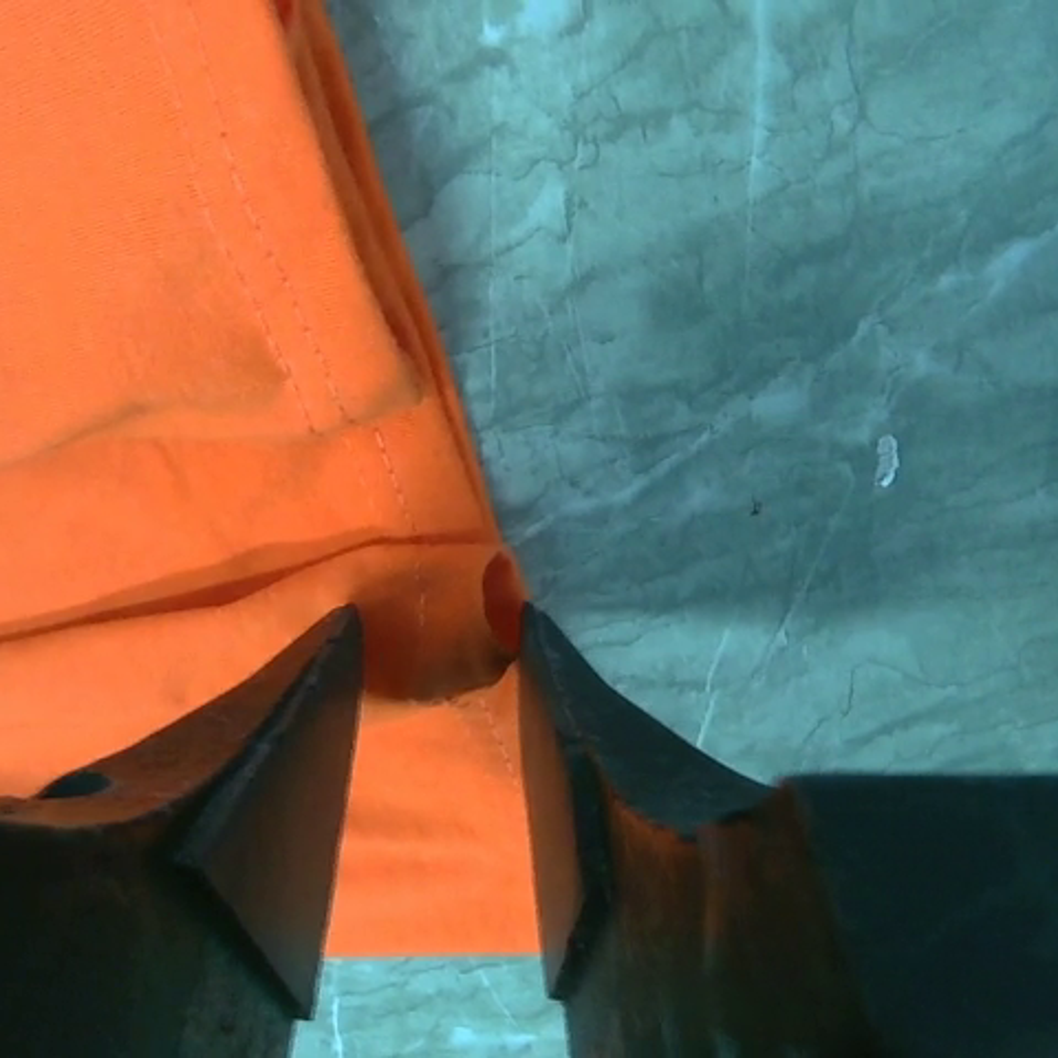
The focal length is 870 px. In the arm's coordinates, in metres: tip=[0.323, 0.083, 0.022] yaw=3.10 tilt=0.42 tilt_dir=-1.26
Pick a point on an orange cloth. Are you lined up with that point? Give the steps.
Orange cloth: pixel (104, 406)
Spot straight below the gripper: (436, 632)
Gap right in the picture ≈ -0.049 m
Gap up in the picture ≈ 0.041 m
Picture right, in the arm's axes = (cos(yaw), sin(yaw)) = (cos(3.10), sin(3.10)) = (-0.999, 0.042)
Picture up, in the arm's axes = (-sin(yaw), cos(yaw)) = (-0.042, -0.999)
Move = gap right × picture right + gap up × picture up = -0.049 × (-0.999, 0.042) + 0.041 × (-0.042, -0.999) = (0.047, -0.043) m
New position = tip + move = (0.323, 0.083) + (0.047, -0.043) = (0.370, 0.040) m
Distance to move = √(0.047² + (-0.043)²) = 0.064 m
Lined up (within 0.02 m)? 0.064 ≥ 0.02, so no
